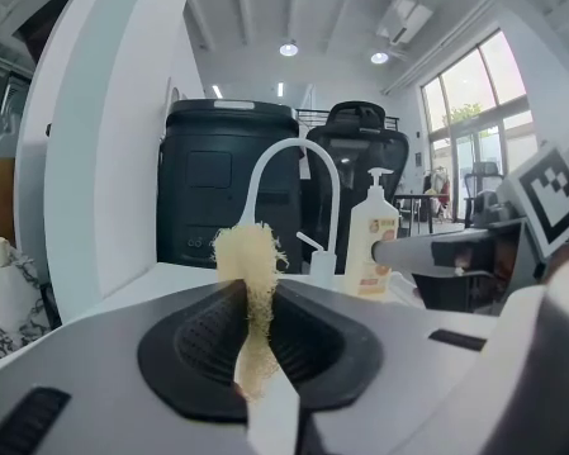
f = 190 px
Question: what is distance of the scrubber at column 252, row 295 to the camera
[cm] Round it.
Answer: 10 cm

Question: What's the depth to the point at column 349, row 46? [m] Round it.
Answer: 4.17 m

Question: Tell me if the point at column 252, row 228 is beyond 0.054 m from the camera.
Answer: Yes

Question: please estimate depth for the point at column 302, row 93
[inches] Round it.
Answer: 204 in

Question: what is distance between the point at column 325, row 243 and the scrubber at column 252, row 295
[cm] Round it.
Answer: 86 cm

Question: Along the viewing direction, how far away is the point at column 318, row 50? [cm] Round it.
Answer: 449 cm

